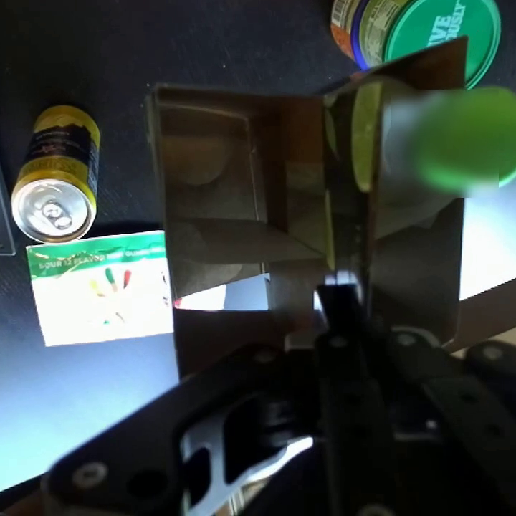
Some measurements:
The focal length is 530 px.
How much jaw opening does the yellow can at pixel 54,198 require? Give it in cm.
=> 5.5 centimetres
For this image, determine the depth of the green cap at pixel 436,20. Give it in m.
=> 0.371 metres
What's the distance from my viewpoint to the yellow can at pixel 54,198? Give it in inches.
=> 14.6 inches
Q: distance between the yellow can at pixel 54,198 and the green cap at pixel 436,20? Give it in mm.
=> 297 millimetres
